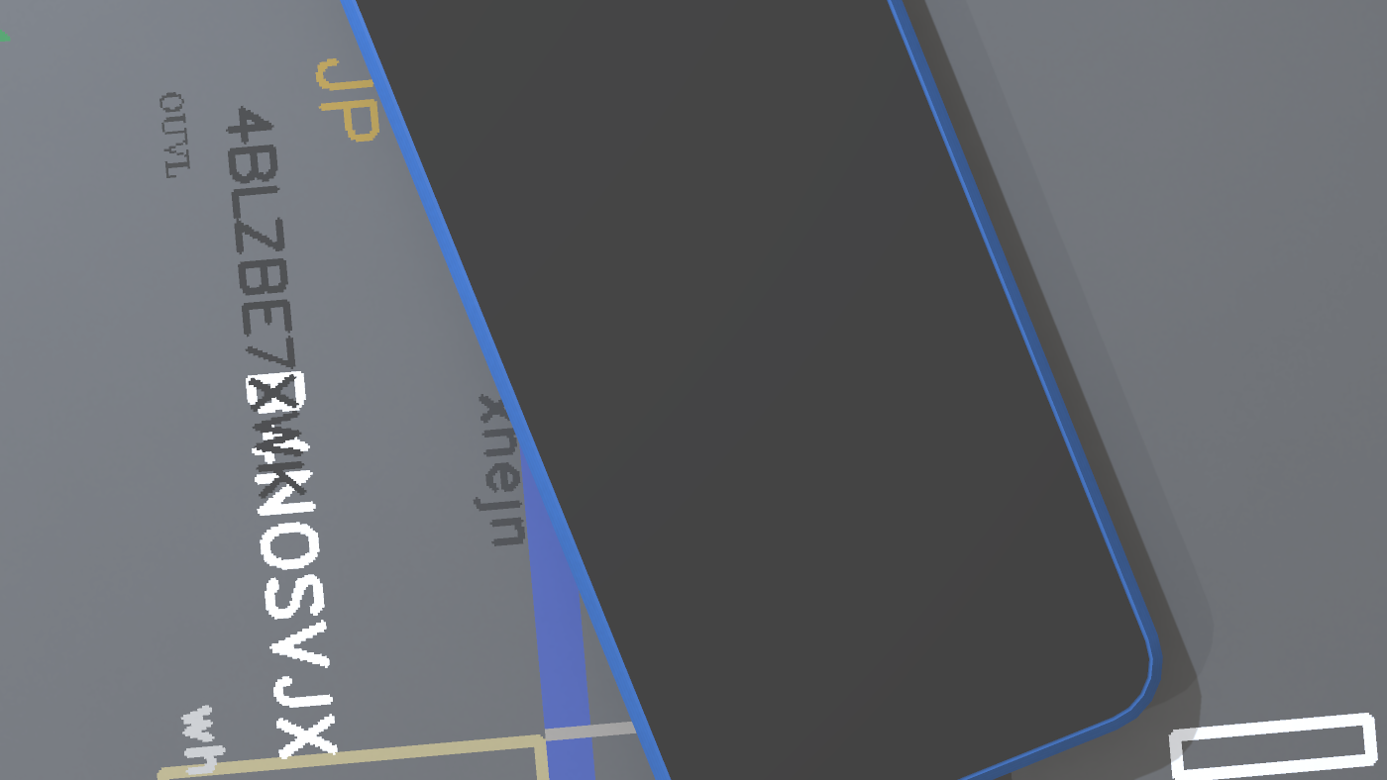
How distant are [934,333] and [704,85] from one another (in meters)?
0.04

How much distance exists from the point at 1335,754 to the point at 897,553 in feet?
0.21

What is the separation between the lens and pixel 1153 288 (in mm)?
430

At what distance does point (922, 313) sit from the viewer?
42.2 cm

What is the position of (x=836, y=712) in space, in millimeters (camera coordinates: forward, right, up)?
(423, 19, -42)

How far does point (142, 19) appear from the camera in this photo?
43.0 centimetres

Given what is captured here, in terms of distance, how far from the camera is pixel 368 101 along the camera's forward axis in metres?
0.43

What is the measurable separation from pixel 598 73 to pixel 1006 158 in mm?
56

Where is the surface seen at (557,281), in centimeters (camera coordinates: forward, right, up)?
(42.2, -1.8, 1.4)

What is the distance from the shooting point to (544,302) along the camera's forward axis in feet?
1.39

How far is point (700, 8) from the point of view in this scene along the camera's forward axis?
1.383 ft

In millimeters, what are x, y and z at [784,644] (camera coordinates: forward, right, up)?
(422, 12, -33)

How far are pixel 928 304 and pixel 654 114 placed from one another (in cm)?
4.4

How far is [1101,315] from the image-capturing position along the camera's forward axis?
43.0 cm

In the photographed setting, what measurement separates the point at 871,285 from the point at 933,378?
1.5cm

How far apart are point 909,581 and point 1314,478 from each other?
5.7 centimetres

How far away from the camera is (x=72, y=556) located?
43.1 cm

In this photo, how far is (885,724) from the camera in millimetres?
423
